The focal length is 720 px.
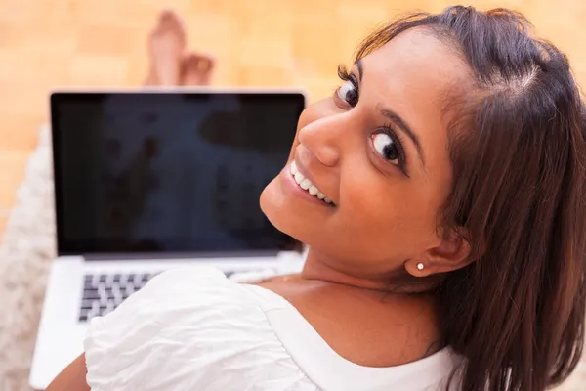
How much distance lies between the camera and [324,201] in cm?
71

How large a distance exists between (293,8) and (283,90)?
1268mm

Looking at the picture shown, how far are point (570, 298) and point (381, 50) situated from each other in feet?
1.01

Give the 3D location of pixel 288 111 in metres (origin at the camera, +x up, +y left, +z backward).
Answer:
(0.14, 0.01, -1.21)

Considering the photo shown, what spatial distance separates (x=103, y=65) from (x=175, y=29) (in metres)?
0.40

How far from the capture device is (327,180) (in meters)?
0.68

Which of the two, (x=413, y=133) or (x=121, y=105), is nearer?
(x=413, y=133)

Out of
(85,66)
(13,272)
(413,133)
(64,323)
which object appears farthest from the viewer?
(85,66)

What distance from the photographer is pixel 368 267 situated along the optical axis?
72 centimetres

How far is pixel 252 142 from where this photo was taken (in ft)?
4.03

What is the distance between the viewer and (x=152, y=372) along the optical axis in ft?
2.14

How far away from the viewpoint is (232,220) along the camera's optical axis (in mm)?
1266

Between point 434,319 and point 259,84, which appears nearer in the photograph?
point 434,319

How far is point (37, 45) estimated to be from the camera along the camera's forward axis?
83.7 inches

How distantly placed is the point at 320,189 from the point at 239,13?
1.75 meters

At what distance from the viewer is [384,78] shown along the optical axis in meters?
0.66

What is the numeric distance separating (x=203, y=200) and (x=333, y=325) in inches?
24.4

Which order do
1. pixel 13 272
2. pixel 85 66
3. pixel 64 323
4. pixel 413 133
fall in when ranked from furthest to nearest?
pixel 85 66 > pixel 13 272 > pixel 64 323 > pixel 413 133

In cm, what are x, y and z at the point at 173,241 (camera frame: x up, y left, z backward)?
(-8, 21, -127)

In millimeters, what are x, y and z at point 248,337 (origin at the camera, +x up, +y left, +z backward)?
(-126, 39, -639)

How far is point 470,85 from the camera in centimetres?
62

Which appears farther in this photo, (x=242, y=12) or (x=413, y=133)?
(x=242, y=12)

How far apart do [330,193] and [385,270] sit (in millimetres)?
102
